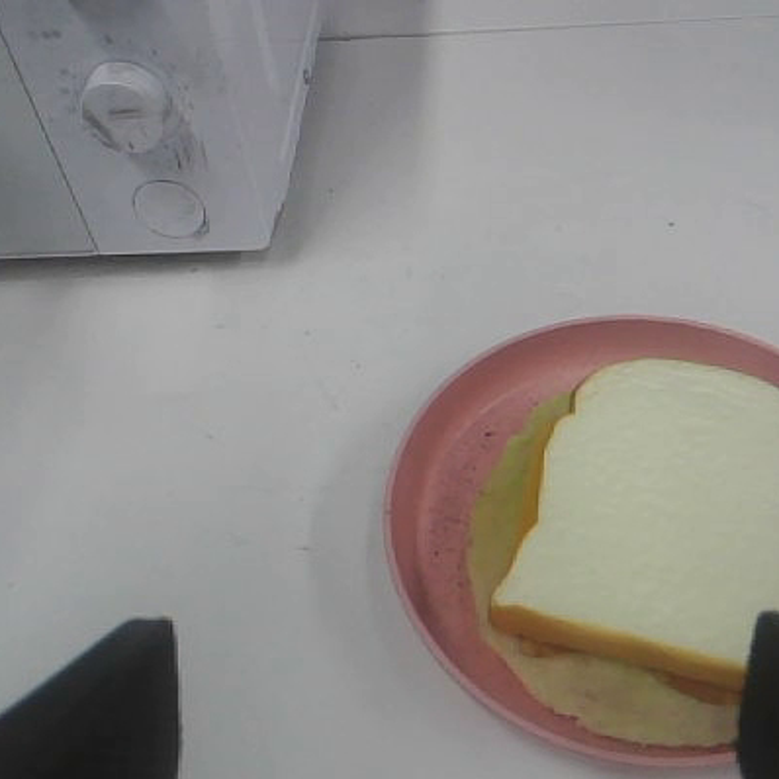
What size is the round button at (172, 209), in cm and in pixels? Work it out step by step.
Physical span: about 3.6 cm
Edges: (134, 209), (204, 209)
Apparent span = 204 - 134 = 70 px
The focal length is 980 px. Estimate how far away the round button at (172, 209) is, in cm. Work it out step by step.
Depth = focal length * physical span / apparent span = 980 * 3.6 / 70 = 50.4 cm
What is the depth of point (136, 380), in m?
0.488
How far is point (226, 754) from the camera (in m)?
0.361
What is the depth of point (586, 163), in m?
0.584
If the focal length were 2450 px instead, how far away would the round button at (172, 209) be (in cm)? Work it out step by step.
Depth = focal length * physical span / apparent span = 2450 * 3.6 / 70 = 126.0 cm
